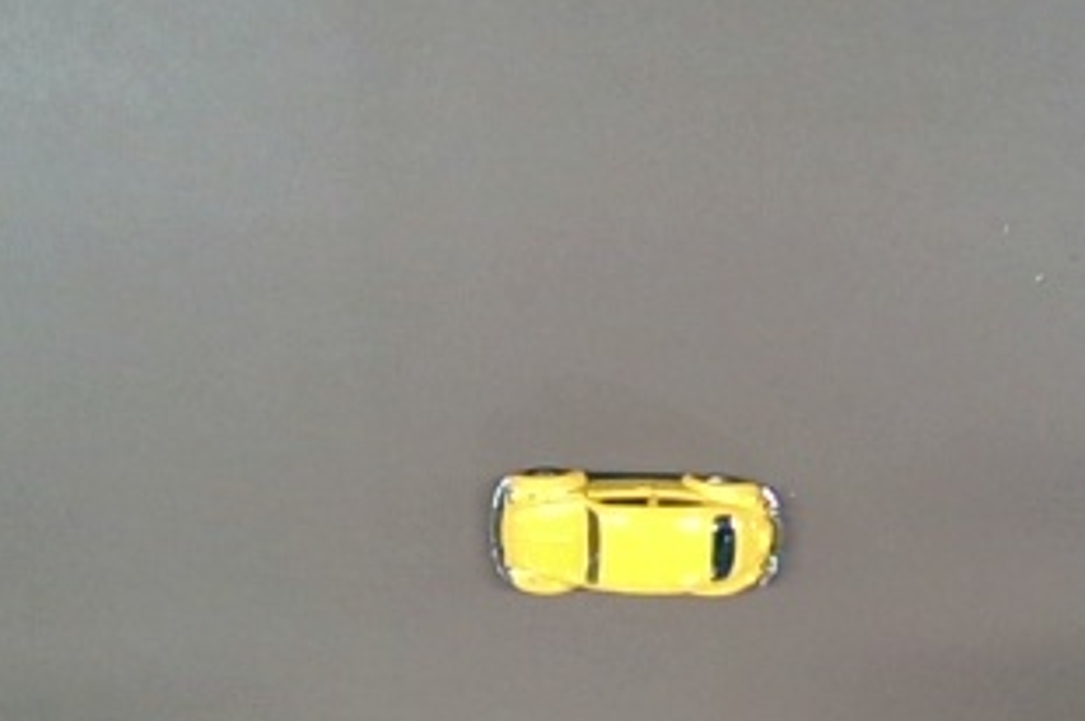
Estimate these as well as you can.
Q1. width check, the car vs 2 cm: is it wider
A1. Yes

Q2. How far does the car lie from the point of view of this shot? Answer in centimetres.
A2. 51.0

